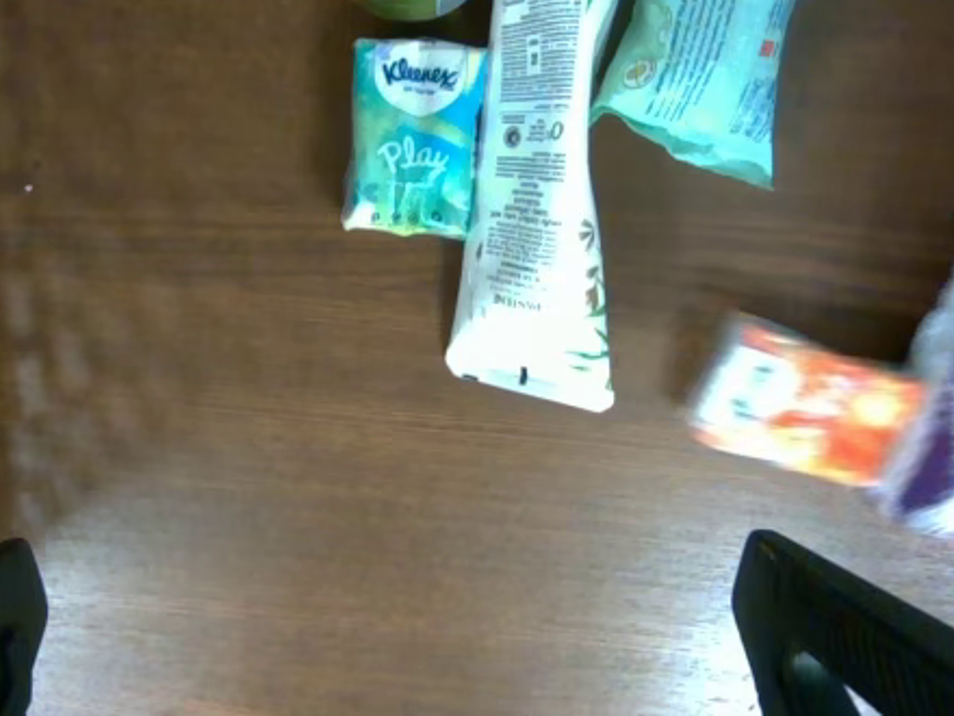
horizontal and vertical end effector correction for the teal pouch at (688, 87): Right 10.9 cm; up 3.7 cm
the crinkly orange packet lateral displacement from the fingertips: Right 16.9 cm
the white tube side relative to gripper (left/right): Right
forward gap from the gripper tips along the tool axis to the white tube: 17.7 cm
